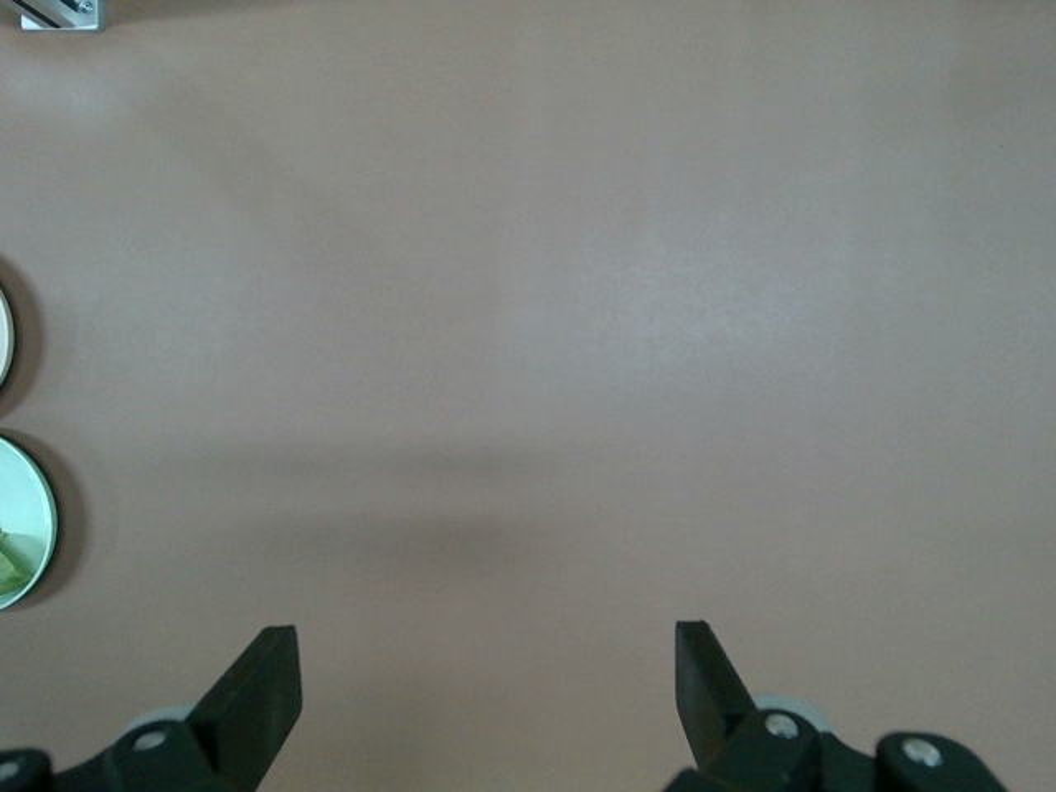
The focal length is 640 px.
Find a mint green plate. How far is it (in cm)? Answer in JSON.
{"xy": [27, 504], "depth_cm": 66.2}
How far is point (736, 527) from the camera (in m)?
0.621
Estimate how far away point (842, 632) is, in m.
0.620
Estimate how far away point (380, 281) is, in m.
0.628
